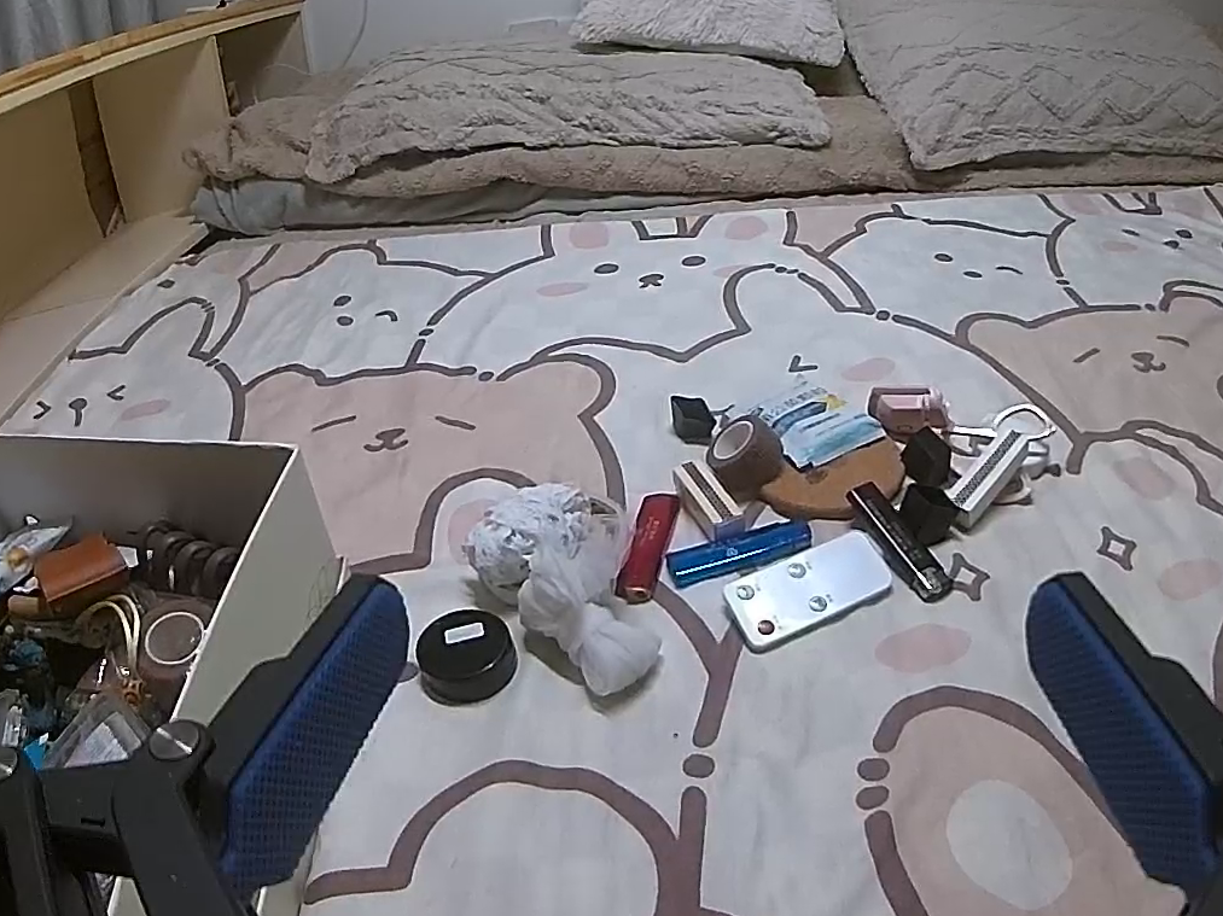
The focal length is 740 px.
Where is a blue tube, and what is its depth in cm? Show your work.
Position in the image: (738, 553)
Endpoints: (669, 572), (810, 533)
Apparent size = sqrt((810 - 669)**2 + (572 - 533)**2) = 146 px
Real size ~ 8.0 cm
Depth = focal length * real size / apparent size = 740 * 8.0 / 146 = 40.5 cm
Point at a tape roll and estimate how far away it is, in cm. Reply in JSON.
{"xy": [746, 450], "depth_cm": 43.4}
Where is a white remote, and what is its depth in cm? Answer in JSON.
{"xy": [807, 589], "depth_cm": 36.2}
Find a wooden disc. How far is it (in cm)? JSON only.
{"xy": [840, 478], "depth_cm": 43.9}
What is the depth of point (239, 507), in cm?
30.1
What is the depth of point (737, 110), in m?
0.903
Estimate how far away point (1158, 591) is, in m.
0.340
